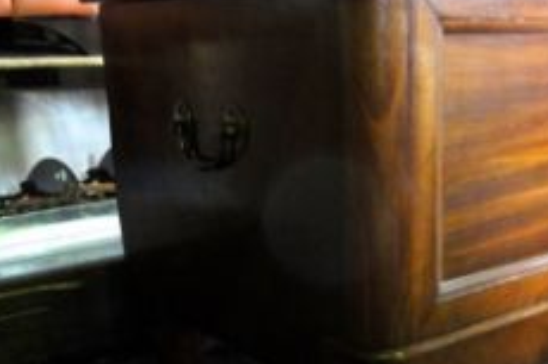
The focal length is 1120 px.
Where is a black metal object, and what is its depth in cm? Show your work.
Position in the image: (227, 136)
Edge pixels: (172, 124), (246, 146)
Apparent size = sqrt((246 - 172)**2 + (146 - 124)**2) = 77 px
Real size ~ 6.9 cm
Distance from the camera = focal length * real size / apparent size = 1120 * 6.9 / 77 = 100.4 cm
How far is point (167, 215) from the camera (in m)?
1.14
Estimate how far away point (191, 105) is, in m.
1.06
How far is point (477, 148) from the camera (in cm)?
92.6
